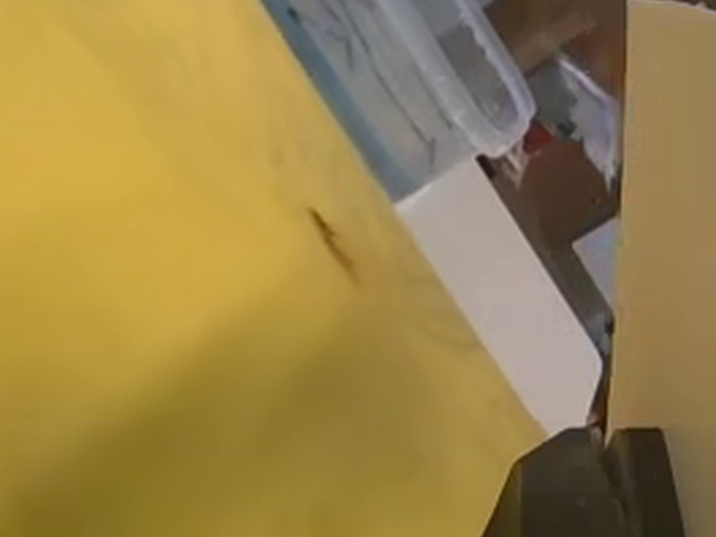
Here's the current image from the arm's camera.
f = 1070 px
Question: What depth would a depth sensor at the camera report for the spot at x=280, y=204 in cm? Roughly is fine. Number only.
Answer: 38

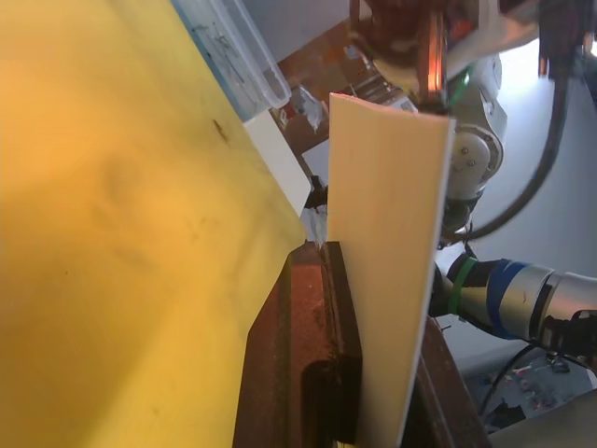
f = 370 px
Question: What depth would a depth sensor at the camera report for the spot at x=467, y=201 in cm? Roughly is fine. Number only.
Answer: 33

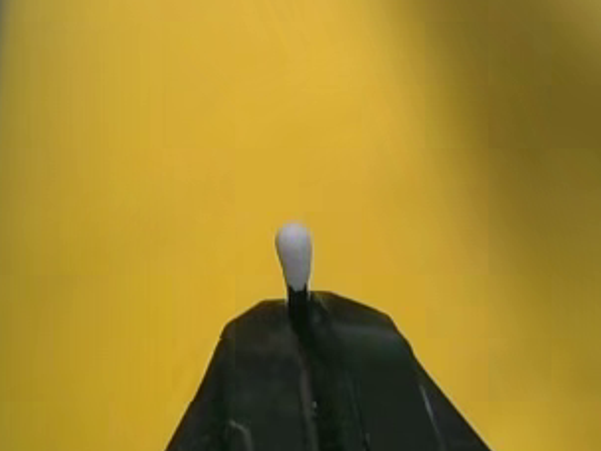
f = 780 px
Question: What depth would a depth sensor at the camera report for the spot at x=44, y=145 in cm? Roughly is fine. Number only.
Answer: 17

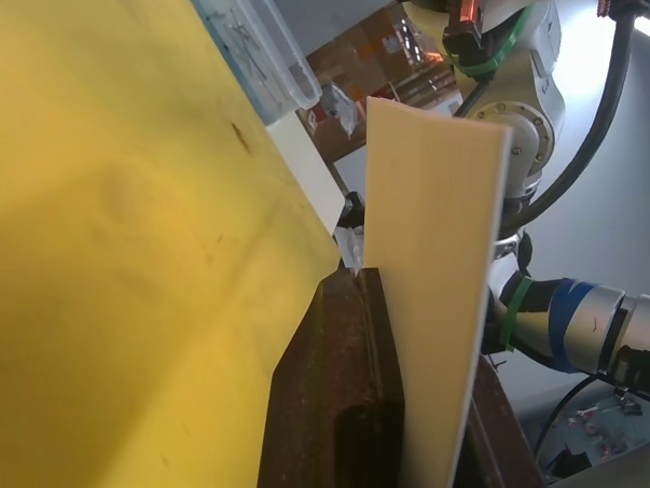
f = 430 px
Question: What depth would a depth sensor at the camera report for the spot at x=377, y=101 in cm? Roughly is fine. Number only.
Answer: 9

